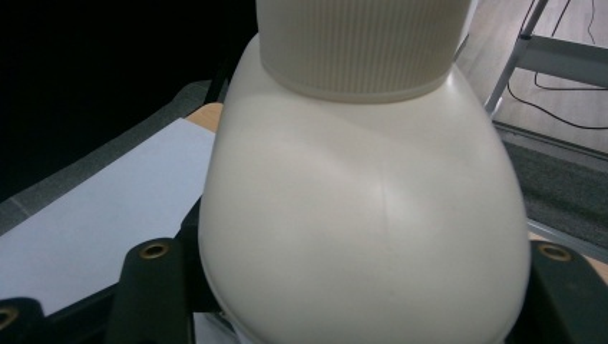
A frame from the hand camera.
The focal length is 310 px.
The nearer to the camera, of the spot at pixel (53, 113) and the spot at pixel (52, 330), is the spot at pixel (52, 330).
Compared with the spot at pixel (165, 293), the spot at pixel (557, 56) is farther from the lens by 120 cm.
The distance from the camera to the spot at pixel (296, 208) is 6 cm.
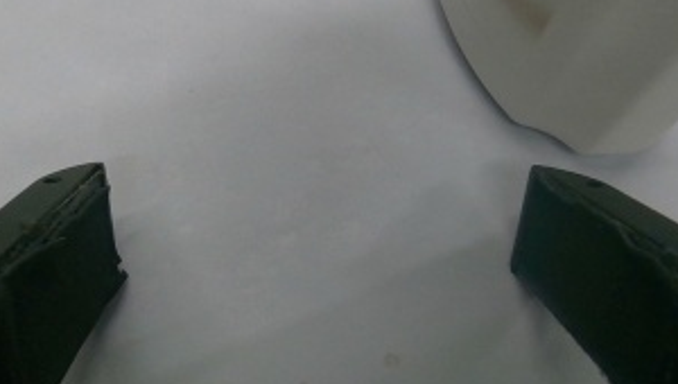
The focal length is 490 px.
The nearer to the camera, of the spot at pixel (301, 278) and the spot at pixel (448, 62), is the spot at pixel (301, 278).
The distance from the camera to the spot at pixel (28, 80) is 12 cm.
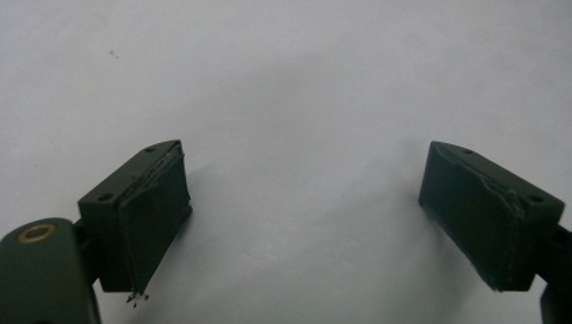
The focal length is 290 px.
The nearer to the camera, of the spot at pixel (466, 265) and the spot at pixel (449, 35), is the spot at pixel (466, 265).
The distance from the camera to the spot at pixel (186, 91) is 12 cm.
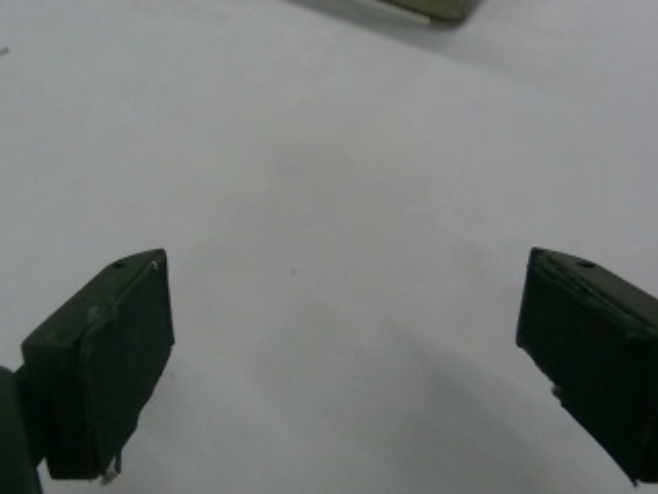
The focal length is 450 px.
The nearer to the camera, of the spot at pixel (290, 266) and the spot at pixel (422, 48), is the spot at pixel (290, 266).
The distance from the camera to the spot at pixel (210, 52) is 20 cm.
